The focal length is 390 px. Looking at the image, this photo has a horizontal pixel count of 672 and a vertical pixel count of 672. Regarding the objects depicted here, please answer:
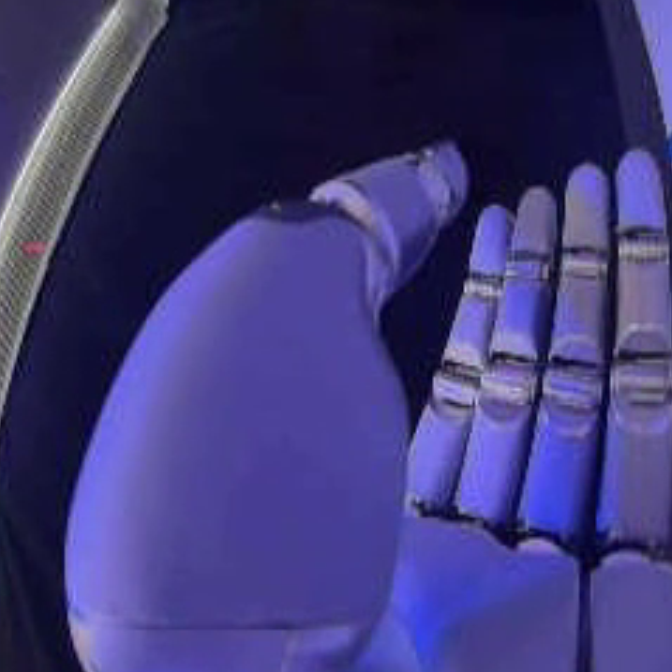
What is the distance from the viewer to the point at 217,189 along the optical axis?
3.151ft

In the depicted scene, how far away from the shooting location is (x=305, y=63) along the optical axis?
0.93 meters

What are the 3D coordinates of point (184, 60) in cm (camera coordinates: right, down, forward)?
(-57.0, -78.1, 118.1)

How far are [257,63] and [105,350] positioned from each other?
82.3 cm

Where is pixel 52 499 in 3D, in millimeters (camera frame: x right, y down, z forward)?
(-980, 462, 1081)

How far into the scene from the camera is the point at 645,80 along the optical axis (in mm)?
246

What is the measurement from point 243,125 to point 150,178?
371 mm

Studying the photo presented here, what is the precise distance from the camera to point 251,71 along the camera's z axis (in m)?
1.01

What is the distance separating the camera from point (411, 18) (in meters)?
0.81

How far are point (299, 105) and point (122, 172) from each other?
72.4 cm

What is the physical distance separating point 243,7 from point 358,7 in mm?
482

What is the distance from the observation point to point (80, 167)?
4.203ft

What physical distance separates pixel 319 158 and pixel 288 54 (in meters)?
0.34

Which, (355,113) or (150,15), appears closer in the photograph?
(355,113)

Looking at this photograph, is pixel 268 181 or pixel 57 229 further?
pixel 57 229

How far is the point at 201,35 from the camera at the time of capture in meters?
1.18

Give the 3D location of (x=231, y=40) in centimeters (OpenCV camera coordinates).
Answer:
(-36.2, -76.9, 108.6)

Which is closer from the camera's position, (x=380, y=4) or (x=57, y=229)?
(x=380, y=4)

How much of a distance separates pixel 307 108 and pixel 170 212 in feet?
1.53

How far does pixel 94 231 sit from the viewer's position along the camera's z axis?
1194mm

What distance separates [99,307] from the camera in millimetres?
1101
